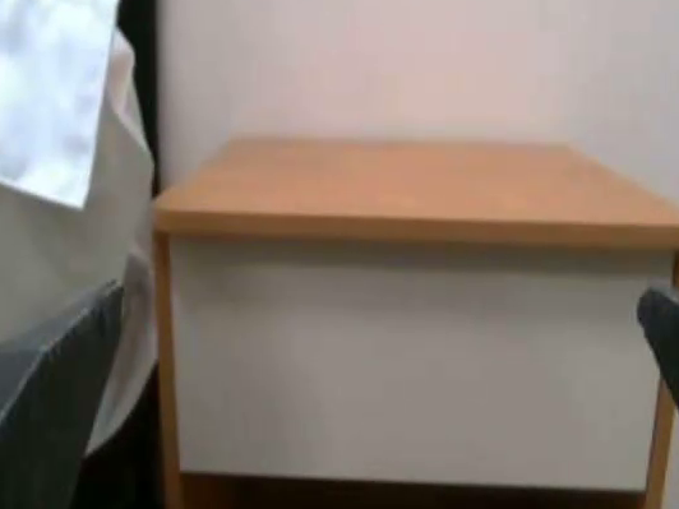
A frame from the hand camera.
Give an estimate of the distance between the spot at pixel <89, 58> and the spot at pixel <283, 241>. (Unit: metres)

Approximately 0.259 m.

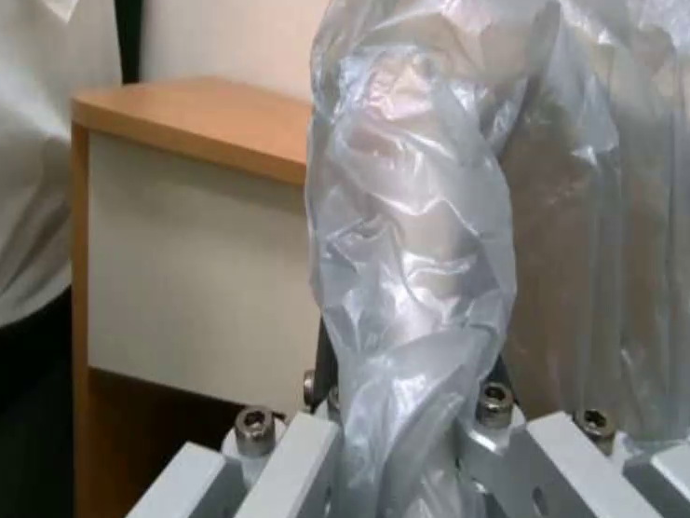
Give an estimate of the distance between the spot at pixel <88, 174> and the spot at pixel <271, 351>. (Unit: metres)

Approximately 0.164 m.

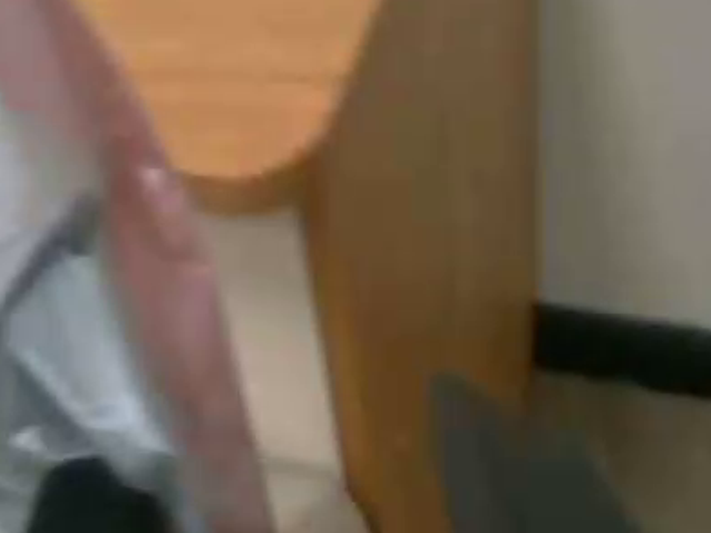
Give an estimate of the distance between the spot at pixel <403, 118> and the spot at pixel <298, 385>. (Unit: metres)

Approximately 0.092 m.

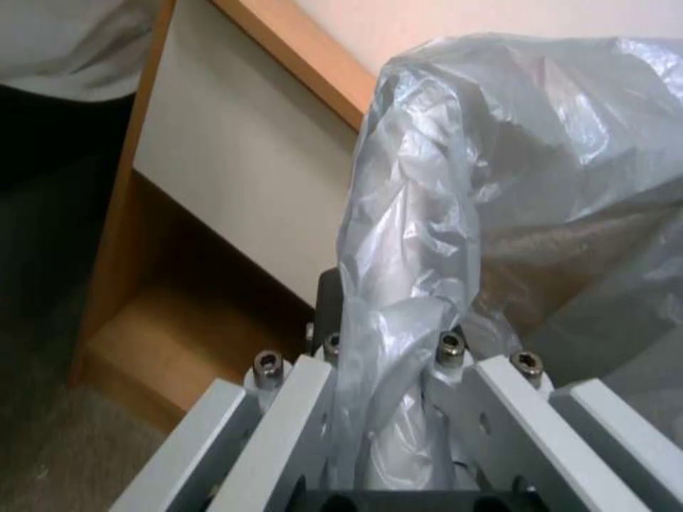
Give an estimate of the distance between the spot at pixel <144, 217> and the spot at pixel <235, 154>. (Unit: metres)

Approximately 0.175 m.

